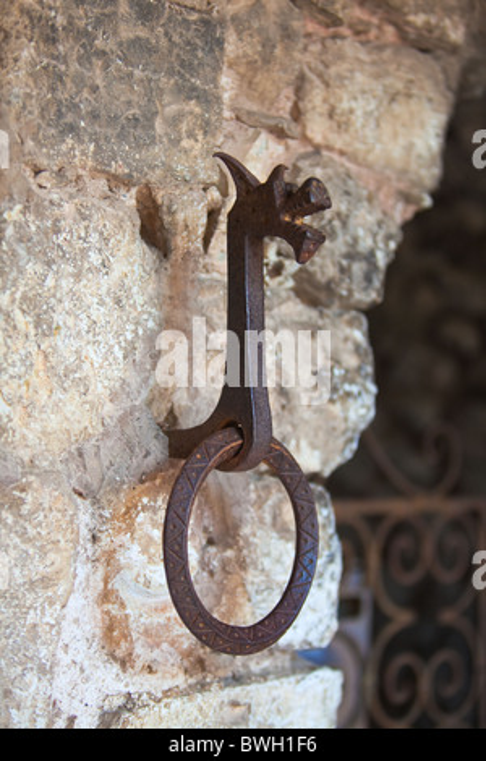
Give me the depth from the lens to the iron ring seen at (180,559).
80.4 centimetres

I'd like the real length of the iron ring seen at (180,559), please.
15.0 centimetres

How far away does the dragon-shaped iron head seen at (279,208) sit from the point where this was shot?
82.1 centimetres

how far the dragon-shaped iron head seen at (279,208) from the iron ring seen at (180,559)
23.9 centimetres

